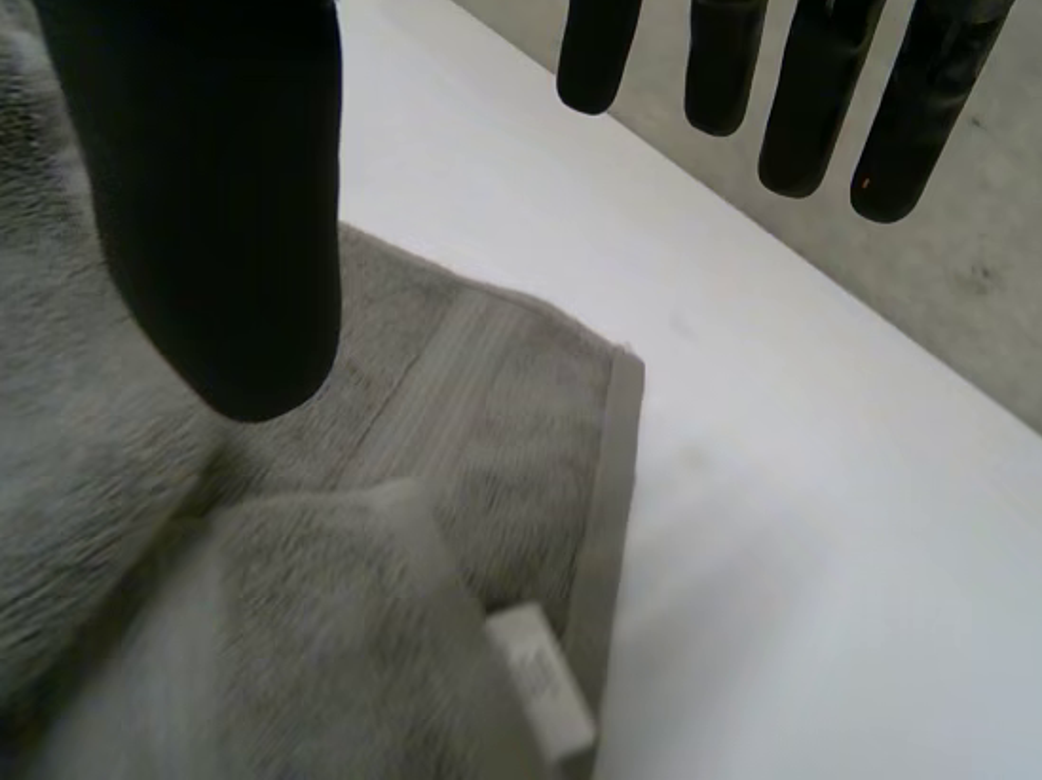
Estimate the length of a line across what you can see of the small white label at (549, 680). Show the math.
Physical span ≈ 1.7 cm
Edge pixels: (518, 695), (570, 671)
Span in pixels = √((570 - 518)² + (695 - 671)²) = 57 px
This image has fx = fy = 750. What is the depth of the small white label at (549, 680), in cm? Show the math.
Distance = focal length × physical span / span in pixels = 750 × 1.7 / 57 = 22.4 cm
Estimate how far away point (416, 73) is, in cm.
64.3
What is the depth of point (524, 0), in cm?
83.4
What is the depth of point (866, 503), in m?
0.39
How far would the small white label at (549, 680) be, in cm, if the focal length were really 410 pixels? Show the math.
Distance = focal length × physical span / span in pixels = 410 × 1.7 / 57 = 12.2 cm
